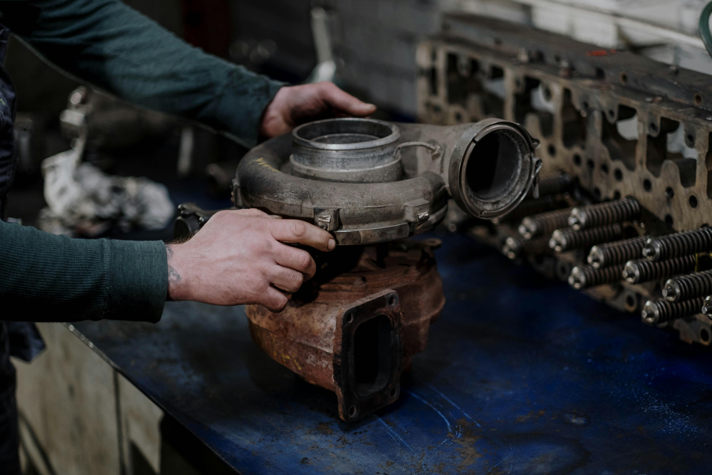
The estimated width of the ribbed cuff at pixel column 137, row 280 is 7.4 centimeters.
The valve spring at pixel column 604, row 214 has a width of 2.4 centimeters.
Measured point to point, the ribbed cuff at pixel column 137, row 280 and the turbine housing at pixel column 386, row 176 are 27.8 centimeters apart.
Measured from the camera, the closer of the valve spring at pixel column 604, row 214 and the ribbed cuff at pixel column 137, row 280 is the ribbed cuff.
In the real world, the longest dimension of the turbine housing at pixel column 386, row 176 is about 31.0 centimeters.
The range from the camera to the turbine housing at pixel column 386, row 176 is 111.9 centimeters.
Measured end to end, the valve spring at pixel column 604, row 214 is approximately 8.2 centimeters.
